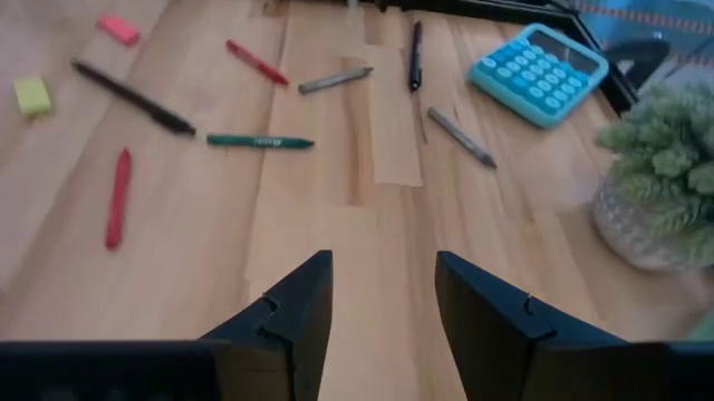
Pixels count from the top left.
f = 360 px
What's the distance between the gripper's fingertips and the small green plant at column 661, row 137? 24.1 cm
What's the distance between the gripper's fingertips and the dark pen at column 164, row 117? 27.4 cm
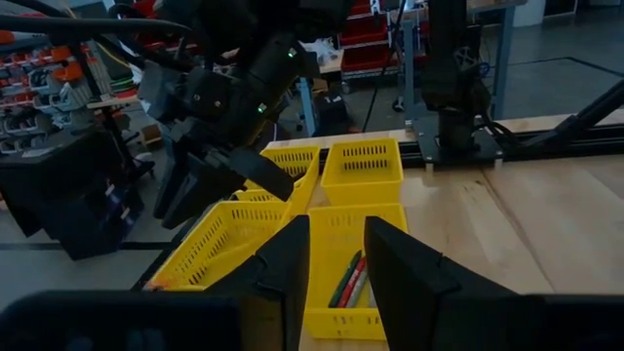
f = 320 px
What's the distance between the gripper's fingertips and the yellow bin at column 336, row 222? 28.0 cm
